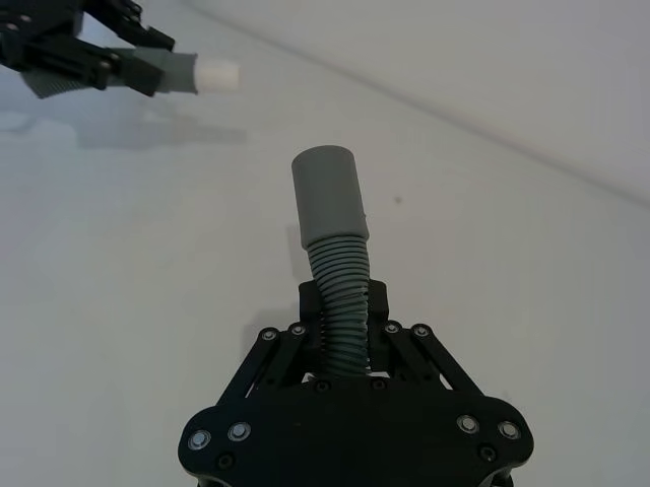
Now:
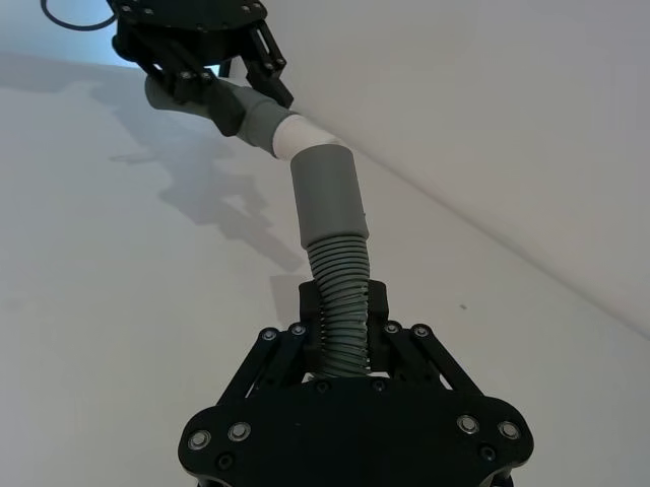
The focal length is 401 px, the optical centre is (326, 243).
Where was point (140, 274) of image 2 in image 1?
[16, 252]
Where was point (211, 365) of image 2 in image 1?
[113, 335]
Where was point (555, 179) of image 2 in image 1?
[481, 31]
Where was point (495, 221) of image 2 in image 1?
[427, 95]
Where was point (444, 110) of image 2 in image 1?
out of view
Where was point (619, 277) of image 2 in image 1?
[559, 129]
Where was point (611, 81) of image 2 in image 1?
out of view
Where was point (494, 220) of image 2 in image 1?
[426, 94]
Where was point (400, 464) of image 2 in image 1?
on the gripper
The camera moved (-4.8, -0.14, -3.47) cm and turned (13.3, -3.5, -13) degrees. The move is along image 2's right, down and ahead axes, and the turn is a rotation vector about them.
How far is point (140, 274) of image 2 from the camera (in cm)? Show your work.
Same point in image 1: (16, 252)
Lens distortion: small
Without the rotation = (16, 252) rotated by (-13.3, 3.5, 13) degrees = (45, 278)
Disparity in x = 45 - 140 = -95 px
Pixels from centre = 45 - 326 = -281 px
Depth = (focal length * move right - pixels from centre * move ahead) / disparity = (401 * (-4.8) - (-281) * (-3.47)) / (-95) = (-1924.8 - 975.07) / (-95) = -2899.87 / (-95) = 30.5 cm
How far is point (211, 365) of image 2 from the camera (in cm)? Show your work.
Same point in image 1: (113, 335)
Lens distortion: small
Without the rotation = (113, 335) rotated by (-13.3, 3.5, 13) degrees = (104, 383)
Disparity in x = 104 - 211 = -107 px
Pixels from centre = 104 - 326 = -222 px
Depth = (focal length * move right - pixels from centre * move ahead) / disparity = (401 * (-4.8) - (-222) * (-3.47)) / (-107) = (-1924.8 - 770.34) / (-107) = -2695.14 / (-107) = 25.2 cm
